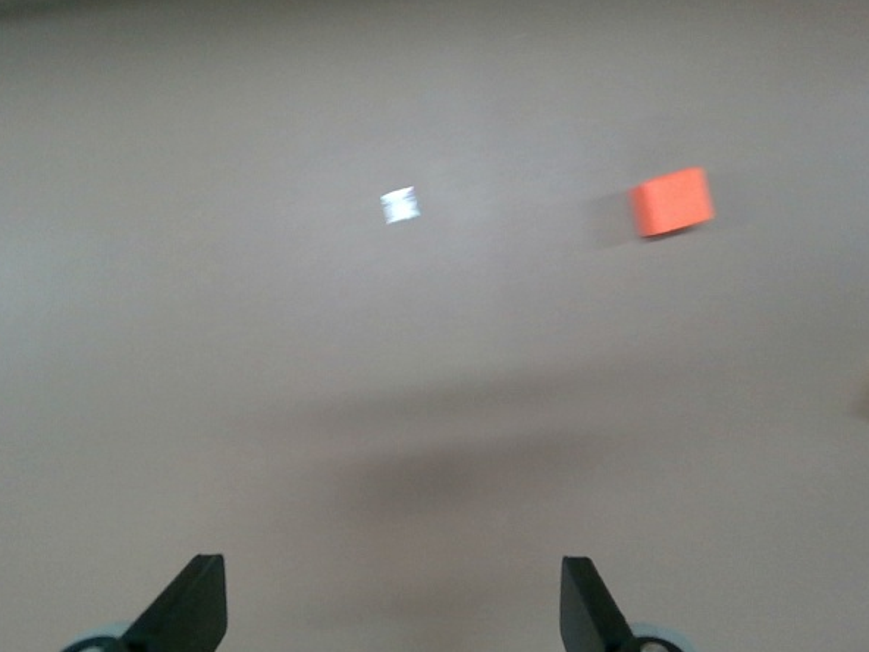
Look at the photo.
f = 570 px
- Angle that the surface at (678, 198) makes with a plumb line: 88 deg
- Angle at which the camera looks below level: 85 deg
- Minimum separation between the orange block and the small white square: 20 centimeters
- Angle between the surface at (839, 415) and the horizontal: 0 deg
